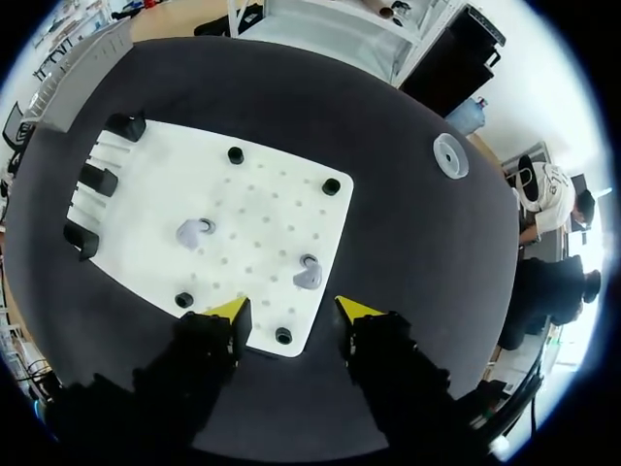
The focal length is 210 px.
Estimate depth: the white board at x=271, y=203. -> 15.7 cm.
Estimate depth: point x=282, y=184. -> 16.1 cm.
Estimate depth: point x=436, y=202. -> 18.9 cm.
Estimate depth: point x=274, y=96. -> 18.1 cm.
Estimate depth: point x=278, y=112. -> 17.8 cm.
